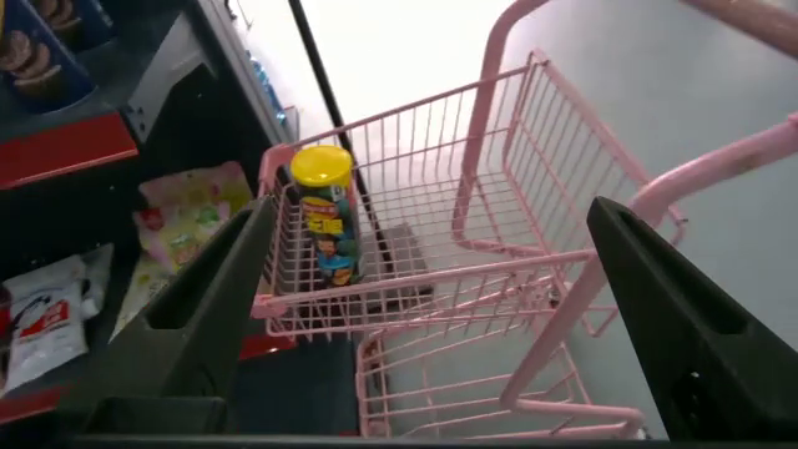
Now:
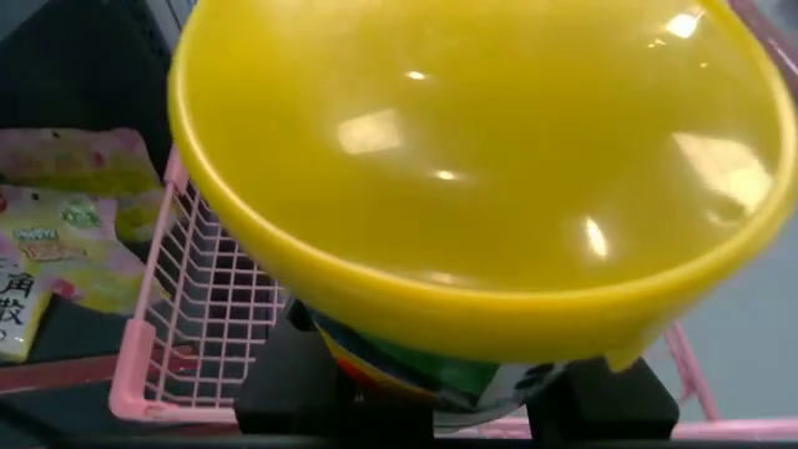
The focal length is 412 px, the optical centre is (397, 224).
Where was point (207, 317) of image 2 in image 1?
[297, 280]
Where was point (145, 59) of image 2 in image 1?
[239, 111]
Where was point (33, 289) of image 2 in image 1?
hidden
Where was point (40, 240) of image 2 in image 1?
[183, 243]
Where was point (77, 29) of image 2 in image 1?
[200, 101]
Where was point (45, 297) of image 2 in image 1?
hidden
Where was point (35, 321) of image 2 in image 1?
hidden
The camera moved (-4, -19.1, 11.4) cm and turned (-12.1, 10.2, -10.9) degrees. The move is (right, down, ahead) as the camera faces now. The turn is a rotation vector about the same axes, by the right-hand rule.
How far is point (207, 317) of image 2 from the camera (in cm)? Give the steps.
Match in image 1: (297, 280)
Lens distortion: small
Corrected for the turn = (297, 280) rotated by (12.1, -10.2, 10.9) degrees = (214, 165)
Disparity in y = 165 − 317 = -152 px
Pixels from centre = 165 − 224 = -59 px
Depth = (focal length × move down − pixels from centre × move ahead) ÷ disparity = (412 × (-19.1) − (-59) × 11.4) ÷ (-152) = (-7869.2 − (-672.6)) ÷ (-152) = -7196.6 ÷ (-152) = 47.3 cm
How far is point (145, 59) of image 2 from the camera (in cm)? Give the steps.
Match in image 1: (239, 111)
Lens distortion: small
Corrected for the turn = (239, 111) rotated by (12.1, -10.2, 10.9) degrees = (166, -48)
Disparity in y = -48 − 59 = -107 px
Pixels from centre = -48 − 224 = -272 px
Depth = (focal length × move down − pixels from centre × move ahead) ÷ disparity = (412 × (-19.1) − (-272) × 11.4) ÷ (-107) = (-7869.2 − (-3100.8)) ÷ (-107) = -4768.4 ÷ (-107) = 44.6 cm
